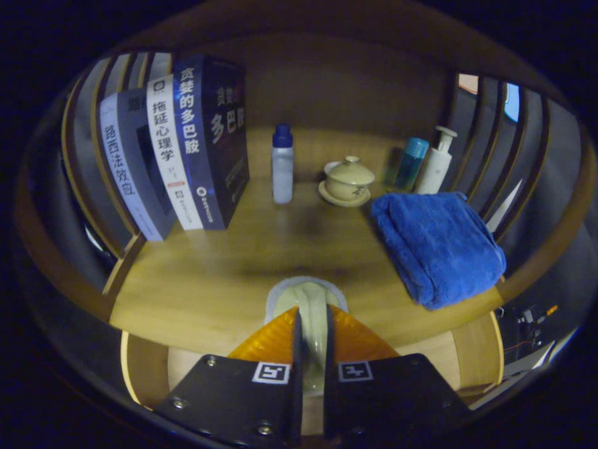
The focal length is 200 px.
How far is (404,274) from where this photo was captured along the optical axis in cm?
20.2

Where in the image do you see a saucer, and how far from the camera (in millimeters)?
(345, 203), 304 millimeters

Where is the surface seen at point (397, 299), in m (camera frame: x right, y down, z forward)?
(0.105, 0.092, 0.189)

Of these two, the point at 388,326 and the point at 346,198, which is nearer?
the point at 388,326

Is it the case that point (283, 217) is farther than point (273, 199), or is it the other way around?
point (273, 199)

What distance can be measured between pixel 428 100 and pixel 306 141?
0.874ft

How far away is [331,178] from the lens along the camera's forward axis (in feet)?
0.949

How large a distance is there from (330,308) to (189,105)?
0.792 feet

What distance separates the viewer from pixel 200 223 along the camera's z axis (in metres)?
0.263

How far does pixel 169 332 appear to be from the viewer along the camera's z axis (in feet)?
0.480

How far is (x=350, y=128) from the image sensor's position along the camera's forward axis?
1.049ft

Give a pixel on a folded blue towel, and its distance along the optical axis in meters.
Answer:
[440, 246], 0.180 meters

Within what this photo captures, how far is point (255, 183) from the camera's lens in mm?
377

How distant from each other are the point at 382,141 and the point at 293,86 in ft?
0.665

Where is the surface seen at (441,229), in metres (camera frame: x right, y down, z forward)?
(0.171, 0.005, 0.202)

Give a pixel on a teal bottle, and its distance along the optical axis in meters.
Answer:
(410, 163), 0.292 meters

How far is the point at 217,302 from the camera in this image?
0.184 meters

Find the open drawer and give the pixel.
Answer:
(146, 368)

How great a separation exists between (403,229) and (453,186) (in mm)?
209

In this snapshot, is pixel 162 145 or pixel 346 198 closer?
pixel 162 145

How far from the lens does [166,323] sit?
15.4 centimetres

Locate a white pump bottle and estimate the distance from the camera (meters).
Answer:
(436, 161), 0.281 meters

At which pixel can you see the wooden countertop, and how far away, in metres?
[224, 274], 0.214 metres
